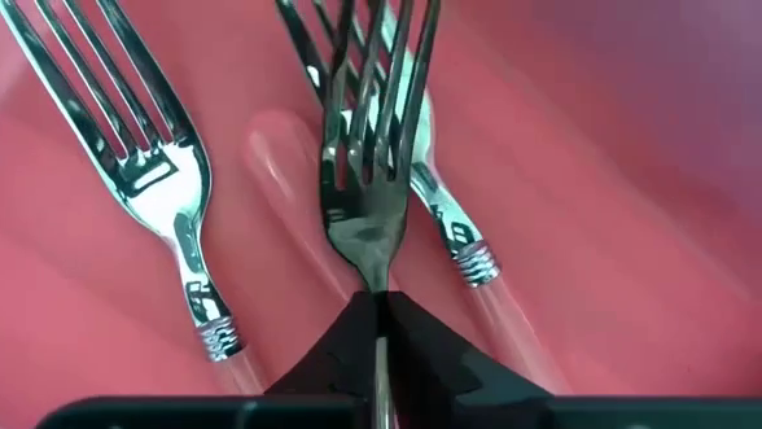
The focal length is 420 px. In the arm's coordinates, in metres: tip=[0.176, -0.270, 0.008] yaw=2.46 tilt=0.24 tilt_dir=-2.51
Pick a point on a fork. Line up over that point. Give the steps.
Fork: at (373, 195)
Going straight down, the gripper lands at: (382, 299)
Error right in the image ≈ -0.004 m
Error up in the image ≈ 0.029 m
Image right, in the arm's axes = (cos(yaw), sin(yaw)) = (cos(2.46), sin(2.46)) = (-0.777, 0.630)
Image up, in the arm's axes = (-sin(yaw), cos(yaw)) = (-0.630, -0.777)
Move = error right × image right + error up × image up = -0.004 × (-0.777, 0.630) + 0.029 × (-0.630, -0.777) = (-0.015, -0.025) m
New position = tip + move = (0.176, -0.270) + (-0.015, -0.025) = (0.161, -0.295) m
Length of the move = √((-0.015)² + (-0.025)²) = 0.029 m
Lined up already (within 0.02 m)? 0.029 ≥ 0.02, so no
